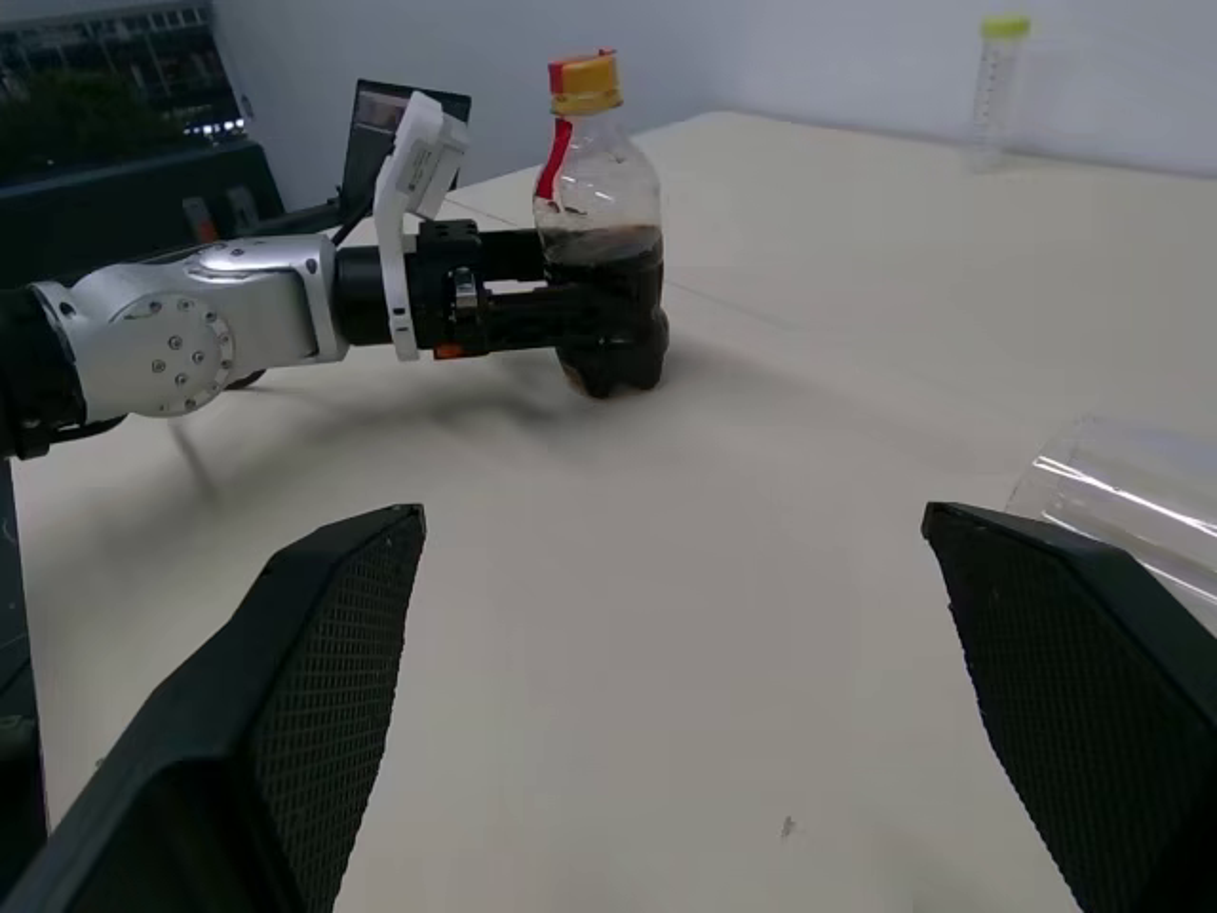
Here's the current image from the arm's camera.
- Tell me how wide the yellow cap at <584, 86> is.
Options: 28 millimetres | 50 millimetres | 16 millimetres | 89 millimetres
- 28 millimetres
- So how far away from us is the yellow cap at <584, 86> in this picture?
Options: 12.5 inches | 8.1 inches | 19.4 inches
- 12.5 inches
